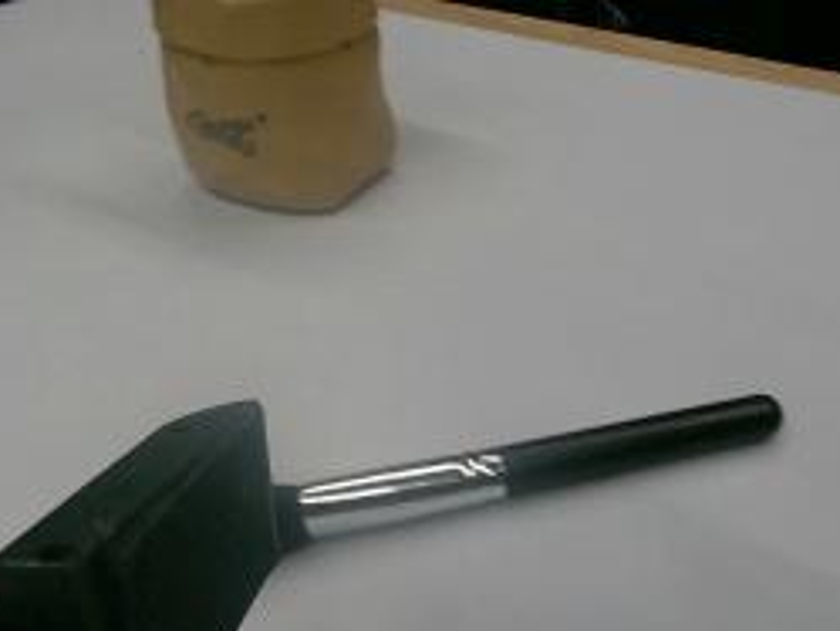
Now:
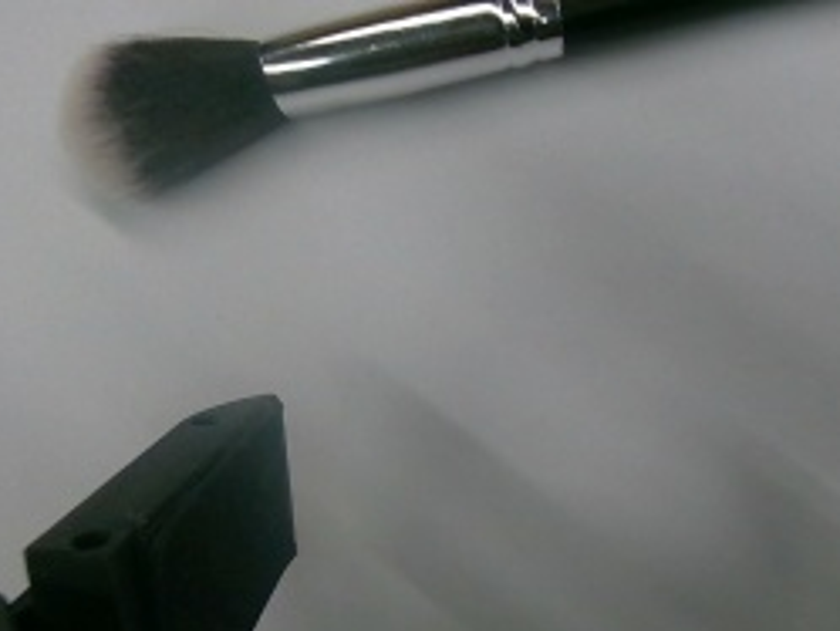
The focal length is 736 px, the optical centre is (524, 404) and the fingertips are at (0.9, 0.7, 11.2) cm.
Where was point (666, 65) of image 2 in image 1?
[579, 505]
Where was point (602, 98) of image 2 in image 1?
[535, 526]
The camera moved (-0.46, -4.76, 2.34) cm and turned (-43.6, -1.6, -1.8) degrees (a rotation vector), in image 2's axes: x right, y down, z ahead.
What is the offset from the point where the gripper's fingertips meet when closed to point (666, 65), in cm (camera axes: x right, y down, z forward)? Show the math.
Same point in image 1: (579, 505)
Lens distortion: small
With the camera's turn undone = (579, 505) rotated by (43.6, 1.6, 1.8) degrees = (622, -124)
Disparity in y = -124 - 65 = -189 px
Pixels from centre = -124 - 404 = -528 px
Depth = (focal length * move down - pixels from centre * move ahead) / disparity = (736 * (-4.76) - (-528) * 2.34) / (-189) = (-3503.36 - (-1235.52)) / (-189) = -2267.84 / (-189) = 12.0 cm
Right of the camera = (x - centre x) * depth / focal length = (666 - 524) * 12.0 / 736 = 2.3 cm
Down from the camera = (y - centre y) * depth / focal length = (65 - 404) * 12.0 / 736 = -5.5 cm
Offset = (right, down, depth) - fingertips = (2.3, -5.5, 12.0) - (0.9, 0.7, 11.2) = (1.4, -6.2, 0.8) cm
Is that point where the fingertips would close? no
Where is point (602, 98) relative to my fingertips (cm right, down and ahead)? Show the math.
Same point in image 1: (535, 526)
Lens distortion: small
With the camera's turn undone = (535, 526) rotated by (43.6, 1.6, 1.8) degrees = (567, -95)
Disparity in y = -95 - 98 = -193 px
Pixels from centre = -95 - 404 = -499 px
Depth = (focal length * move down - pixels from centre * move ahead) / disparity = (736 * (-4.76) - (-499) * 2.34) / (-193) = (-3503.36 - (-1167.66)) / (-193) = -2335.7 / (-193) = 12.1 cm
Right of the camera = (x - centre x) * depth / focal length = (602 - 524) * 12.1 / 736 = 1.3 cm
Down from the camera = (y - centre y) * depth / focal length = (98 - 404) * 12.1 / 736 = -5.0 cm
Offset = (right, down, depth) - fingertips = (1.3, -5.0, 12.1) - (0.9, 0.7, 11.2) = (0.4, -5.7, 0.9) cm
Is that point where the fingertips would close? no
